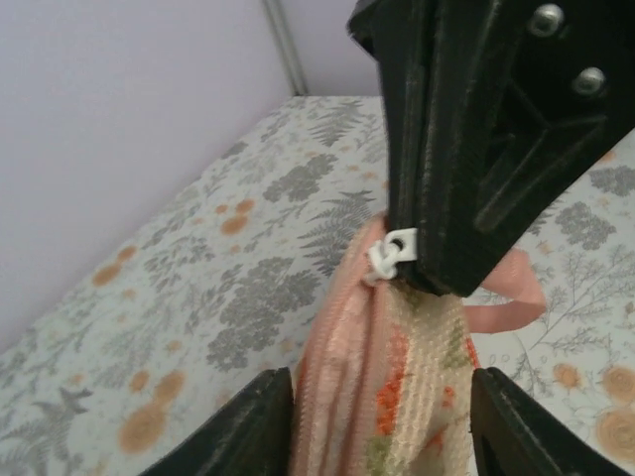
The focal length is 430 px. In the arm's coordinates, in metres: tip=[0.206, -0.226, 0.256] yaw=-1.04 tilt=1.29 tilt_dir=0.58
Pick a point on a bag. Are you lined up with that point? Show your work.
Bag: at (387, 364)
Going straight down, the gripper lands at: (381, 392)
Offset right in the picture ≈ 0.004 m
Offset up in the picture ≈ 0.000 m
Picture right, in the arm's axes = (cos(yaw), sin(yaw)) = (cos(-1.04), sin(-1.04)) = (0.506, -0.862)
Picture up, in the arm's axes = (-sin(yaw), cos(yaw)) = (0.862, 0.506)
Move = offset right × picture right + offset up × picture up = 0.004 × (0.506, -0.862) + 0.000 × (0.862, 0.506) = (0.002, -0.003) m
Goal = tip + move = (0.206, -0.226) + (0.002, -0.003) = (0.208, -0.229) m
Length of the move = √(0.002² + (-0.003)²) = 0.004 m
Lined up (within 0.02 m)? 0.004 < 0.02, so yes
